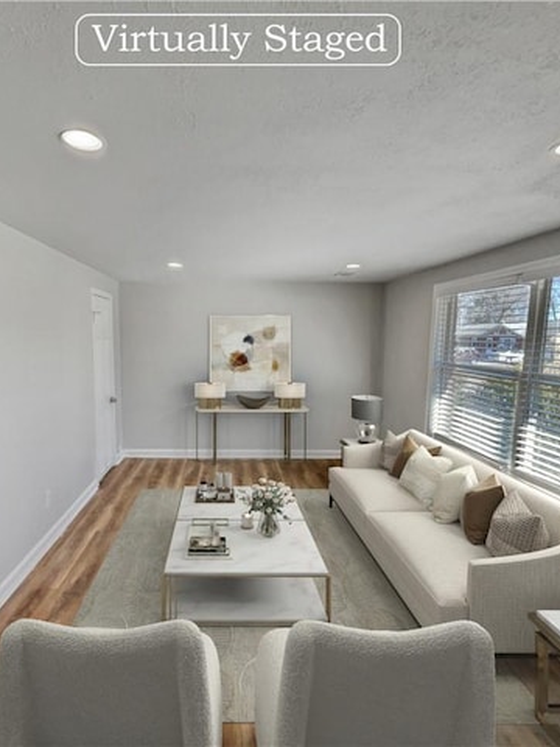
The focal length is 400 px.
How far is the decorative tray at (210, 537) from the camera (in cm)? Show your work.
Edge pixels: (187, 540), (227, 540)
Actual size ≈ 24.3 cm
Size in the image = 227 − 187 = 40 px
Distance = focal length × actual size / size in the image = 400 × 24.3 / 40 = 243.0 cm
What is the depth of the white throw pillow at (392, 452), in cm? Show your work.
Edge pixels: (403, 432), (387, 471)
Actual size ≈ 39.5 cm
Size in the image = √((403 − 387)² + (471 − 432)²) = 42 px
Distance = focal length × actual size / size in the image = 400 × 39.5 / 42 = 376.2 cm
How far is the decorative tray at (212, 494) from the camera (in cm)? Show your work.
Edge pixels: (195, 494), (235, 494)
Actual size ≈ 31.6 cm
Size in the image = 235 − 195 = 40 px
Distance = focal length × actual size / size in the image = 400 × 31.6 / 40 = 316.0 cm
